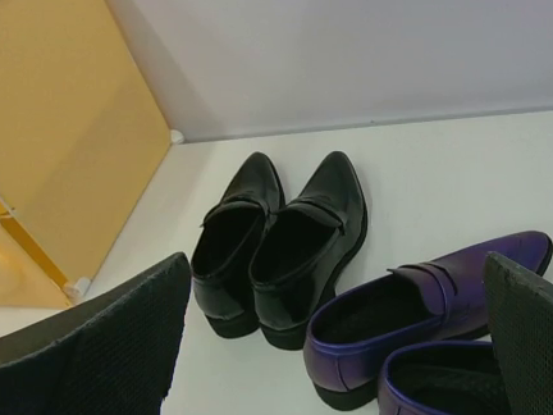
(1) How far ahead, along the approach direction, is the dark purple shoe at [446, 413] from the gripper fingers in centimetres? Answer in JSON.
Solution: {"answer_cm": 4.6}
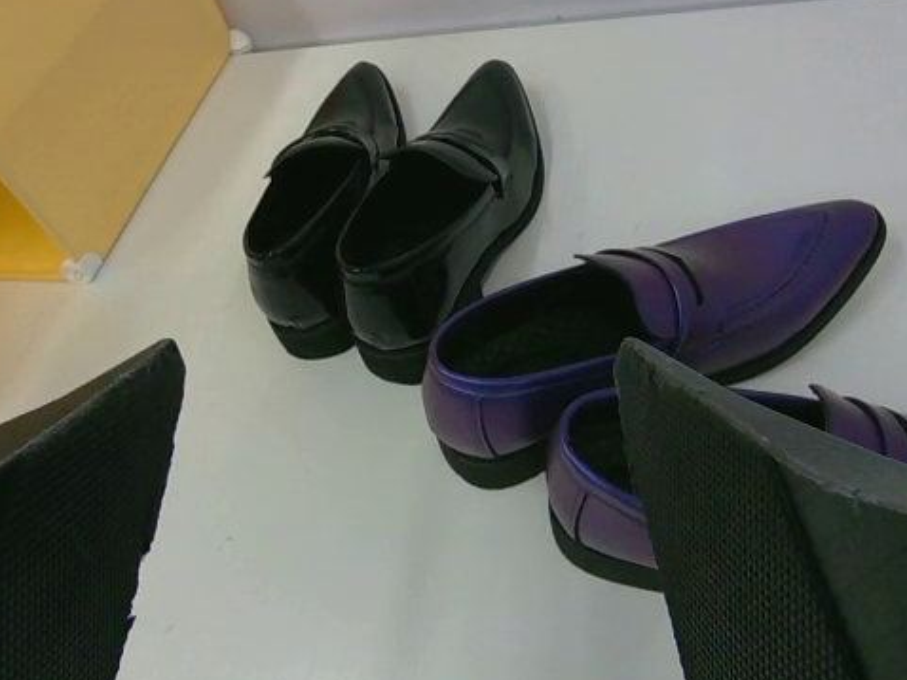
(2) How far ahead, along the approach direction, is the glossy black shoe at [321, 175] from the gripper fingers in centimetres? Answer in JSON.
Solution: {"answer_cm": 31.0}
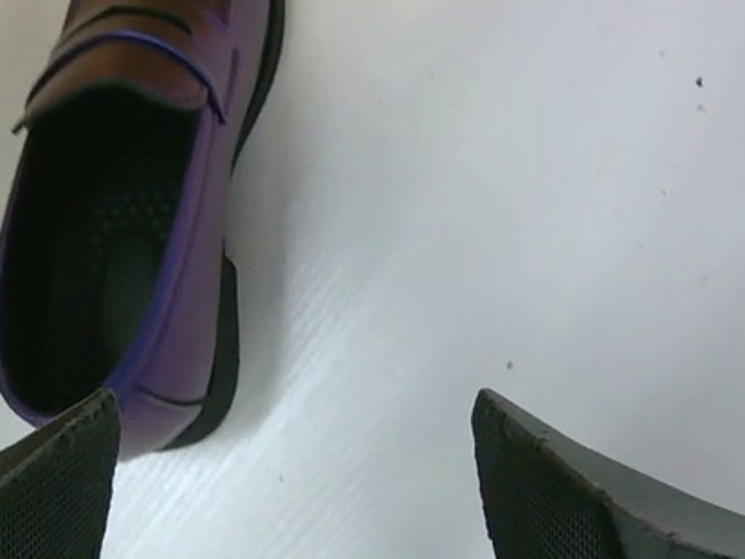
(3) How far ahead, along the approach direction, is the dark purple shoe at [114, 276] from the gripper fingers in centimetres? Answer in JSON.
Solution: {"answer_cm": 12.5}
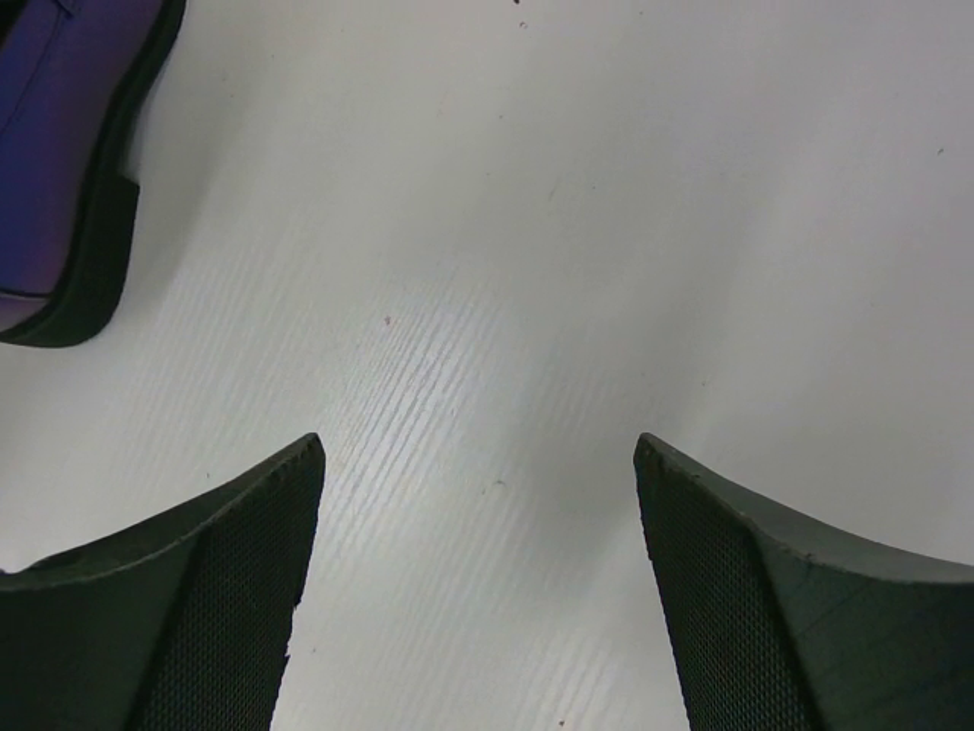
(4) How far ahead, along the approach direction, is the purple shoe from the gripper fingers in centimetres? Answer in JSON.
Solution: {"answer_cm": 16.7}
